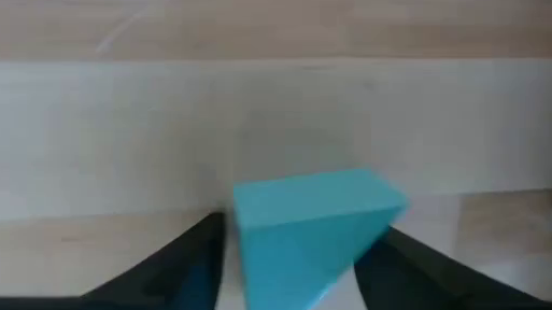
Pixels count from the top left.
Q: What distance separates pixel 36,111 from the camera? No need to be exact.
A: About 4 inches
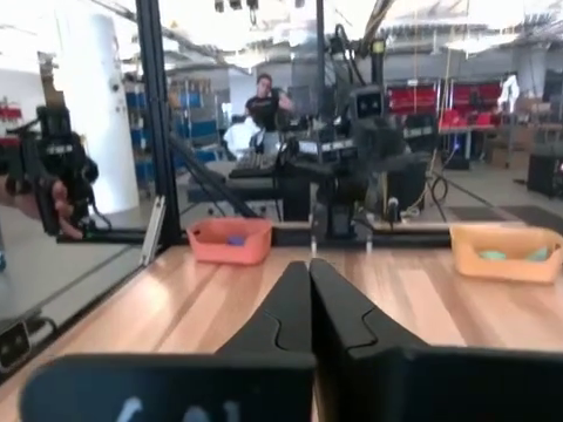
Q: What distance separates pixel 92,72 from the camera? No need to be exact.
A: About 137 inches
